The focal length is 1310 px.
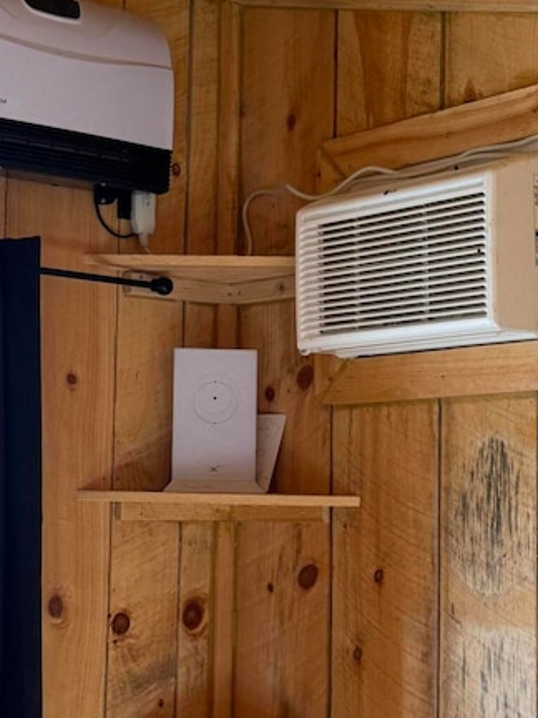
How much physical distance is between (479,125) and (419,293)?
33 cm

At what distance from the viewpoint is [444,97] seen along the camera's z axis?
218 centimetres

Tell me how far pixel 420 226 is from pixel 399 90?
374mm

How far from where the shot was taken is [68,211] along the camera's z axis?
2.21 m

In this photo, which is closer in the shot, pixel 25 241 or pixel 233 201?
pixel 25 241

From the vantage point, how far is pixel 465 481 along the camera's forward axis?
2105mm

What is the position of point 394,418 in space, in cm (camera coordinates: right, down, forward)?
(21, 10, 220)

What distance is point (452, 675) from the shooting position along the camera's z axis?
2088mm

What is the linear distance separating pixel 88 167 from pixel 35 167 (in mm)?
93

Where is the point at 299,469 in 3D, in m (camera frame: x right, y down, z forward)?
(0.05, 0.20, 2.31)

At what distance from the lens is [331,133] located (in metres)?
2.33

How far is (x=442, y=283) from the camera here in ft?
6.36

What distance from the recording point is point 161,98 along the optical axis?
2184 millimetres

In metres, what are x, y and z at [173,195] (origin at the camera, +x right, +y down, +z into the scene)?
(-0.17, -0.29, 2.34)

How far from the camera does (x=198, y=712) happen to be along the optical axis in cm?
228

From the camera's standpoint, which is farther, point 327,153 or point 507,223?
point 327,153

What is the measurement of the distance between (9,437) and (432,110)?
88cm

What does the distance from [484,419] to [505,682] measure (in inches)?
16.2

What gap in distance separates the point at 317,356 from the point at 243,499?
1.08 feet

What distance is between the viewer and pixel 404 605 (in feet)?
7.09
